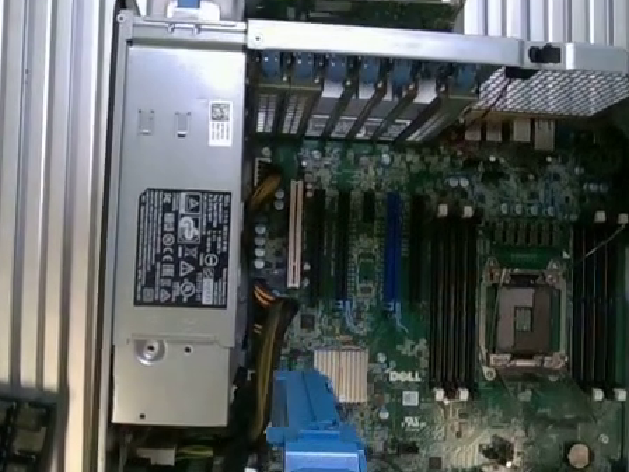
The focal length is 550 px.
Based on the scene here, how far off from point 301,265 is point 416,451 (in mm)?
177

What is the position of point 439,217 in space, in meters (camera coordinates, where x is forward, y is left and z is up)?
(0.471, -0.103, 0.014)

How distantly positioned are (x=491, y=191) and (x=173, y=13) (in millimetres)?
296

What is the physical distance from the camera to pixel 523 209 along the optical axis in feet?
1.587

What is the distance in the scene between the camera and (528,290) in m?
0.476

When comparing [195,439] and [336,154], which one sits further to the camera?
[336,154]

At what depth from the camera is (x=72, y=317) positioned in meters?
0.443

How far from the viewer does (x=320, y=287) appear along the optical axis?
450mm

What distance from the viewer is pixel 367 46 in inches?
12.60

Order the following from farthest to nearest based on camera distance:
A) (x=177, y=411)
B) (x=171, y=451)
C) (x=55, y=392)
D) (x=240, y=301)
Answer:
(x=55, y=392) → (x=171, y=451) → (x=240, y=301) → (x=177, y=411)

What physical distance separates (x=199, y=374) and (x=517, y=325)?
0.965ft

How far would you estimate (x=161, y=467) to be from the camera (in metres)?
0.342

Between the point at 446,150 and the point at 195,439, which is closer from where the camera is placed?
the point at 195,439

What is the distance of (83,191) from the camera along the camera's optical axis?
45.5 centimetres

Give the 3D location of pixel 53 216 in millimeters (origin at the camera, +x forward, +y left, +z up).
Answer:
(449, 218, 17)

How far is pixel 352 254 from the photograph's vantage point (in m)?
0.460

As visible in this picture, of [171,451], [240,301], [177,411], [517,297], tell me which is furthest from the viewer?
[517,297]

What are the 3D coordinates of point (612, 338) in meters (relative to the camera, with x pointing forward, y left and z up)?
(0.481, -0.254, -0.088)

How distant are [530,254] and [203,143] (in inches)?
12.13

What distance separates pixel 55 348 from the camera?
0.439 m

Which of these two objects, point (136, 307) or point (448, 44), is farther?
point (448, 44)

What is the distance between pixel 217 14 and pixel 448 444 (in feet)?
1.208

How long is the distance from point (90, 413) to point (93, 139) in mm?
231
